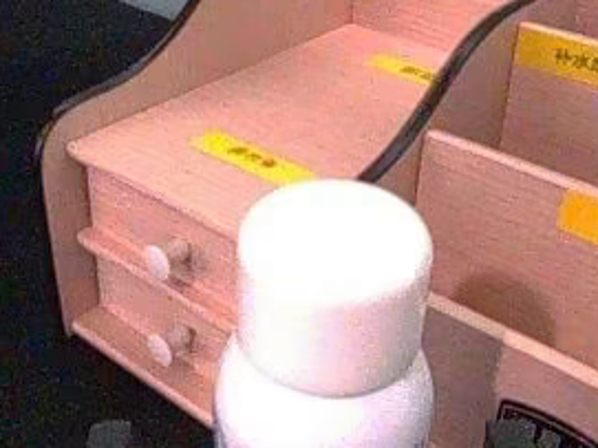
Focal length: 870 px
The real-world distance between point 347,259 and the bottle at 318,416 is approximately three centimetres.
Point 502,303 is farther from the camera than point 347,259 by fourteen centimetres.
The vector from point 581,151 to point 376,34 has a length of thirteen centimetres.
